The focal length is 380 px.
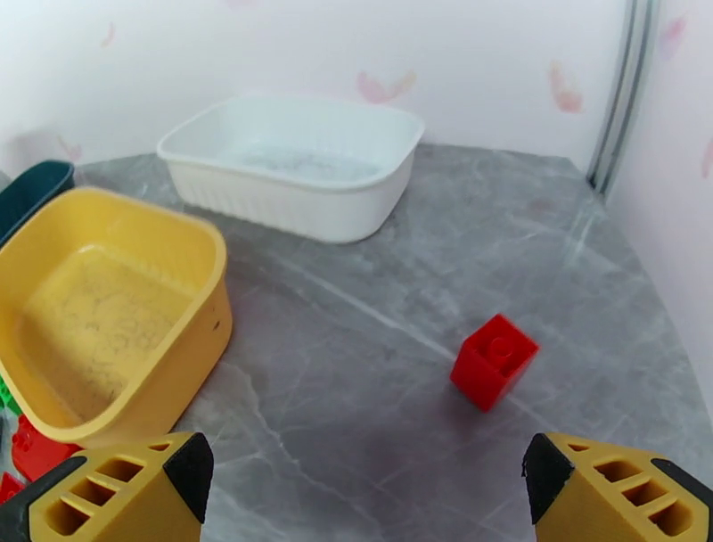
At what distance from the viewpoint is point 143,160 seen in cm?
42.2

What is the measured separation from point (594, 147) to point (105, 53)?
2.194 feet

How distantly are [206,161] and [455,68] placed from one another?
0.937ft

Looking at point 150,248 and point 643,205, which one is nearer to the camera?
point 150,248

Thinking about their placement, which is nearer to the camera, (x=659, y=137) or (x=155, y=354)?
(x=155, y=354)

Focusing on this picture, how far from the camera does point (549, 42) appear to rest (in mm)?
329

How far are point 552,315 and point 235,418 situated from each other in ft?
0.740

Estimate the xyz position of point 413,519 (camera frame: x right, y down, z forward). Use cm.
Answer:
(2.4, 12.2, 15.7)

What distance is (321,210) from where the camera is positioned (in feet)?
0.879

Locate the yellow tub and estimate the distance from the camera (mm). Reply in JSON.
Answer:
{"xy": [107, 313], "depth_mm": 237}

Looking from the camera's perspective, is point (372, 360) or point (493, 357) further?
point (372, 360)

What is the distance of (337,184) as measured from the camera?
0.245 metres

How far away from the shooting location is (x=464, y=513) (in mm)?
158

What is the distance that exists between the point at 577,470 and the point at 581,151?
0.480 metres

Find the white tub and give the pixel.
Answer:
(294,166)

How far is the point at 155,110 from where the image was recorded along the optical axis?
394 mm

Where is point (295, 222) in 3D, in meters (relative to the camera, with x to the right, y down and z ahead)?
(-0.054, -0.040, 0.286)

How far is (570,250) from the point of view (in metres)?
0.304

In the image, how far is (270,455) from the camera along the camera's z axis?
0.593ft

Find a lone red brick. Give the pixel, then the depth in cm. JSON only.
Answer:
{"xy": [493, 359], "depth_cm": 18.4}
